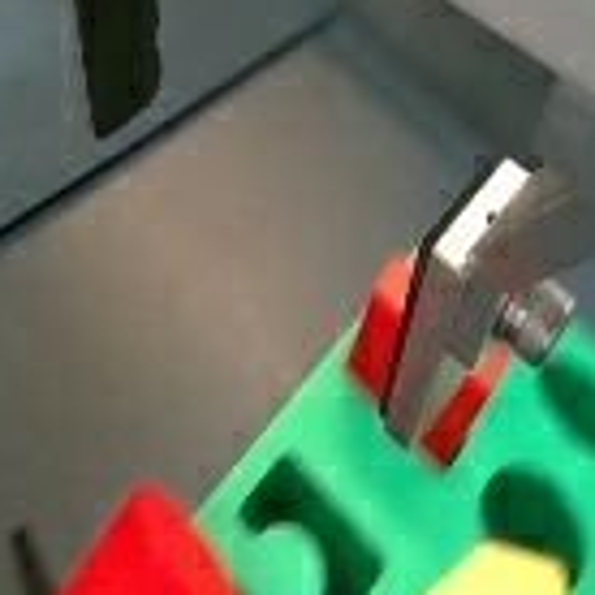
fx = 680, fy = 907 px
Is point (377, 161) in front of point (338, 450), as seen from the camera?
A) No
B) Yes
A) No
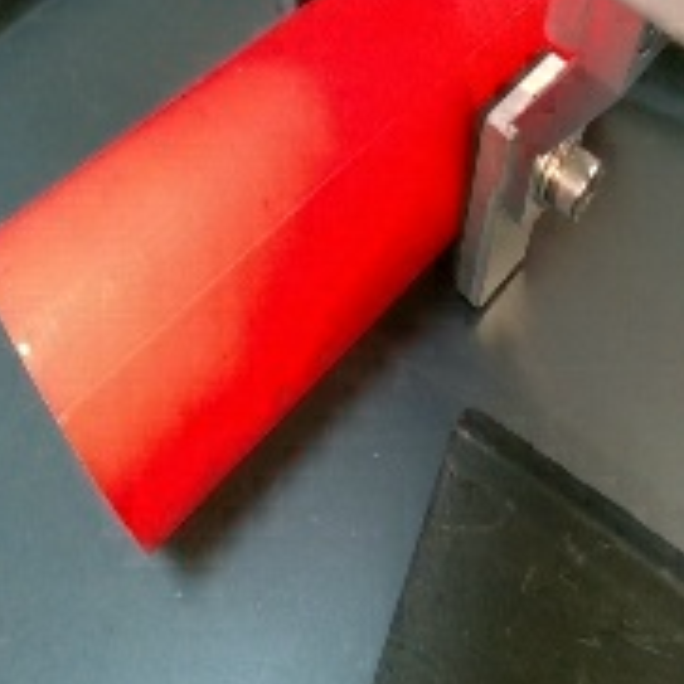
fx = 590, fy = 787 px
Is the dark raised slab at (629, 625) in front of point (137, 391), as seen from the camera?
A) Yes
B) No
A) Yes
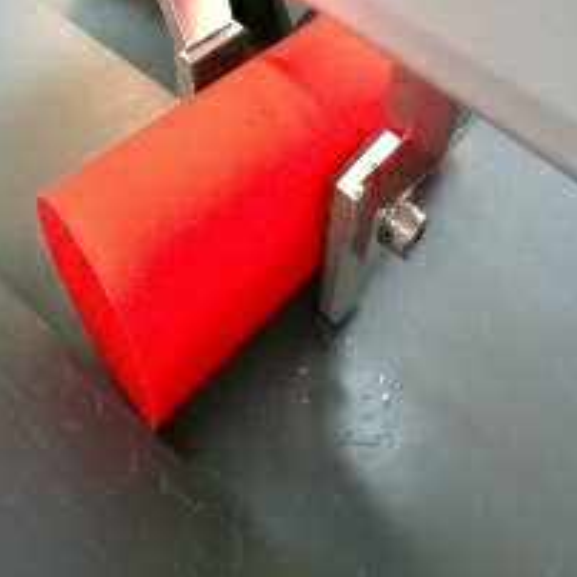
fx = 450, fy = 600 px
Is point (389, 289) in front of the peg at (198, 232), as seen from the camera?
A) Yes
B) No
B) No
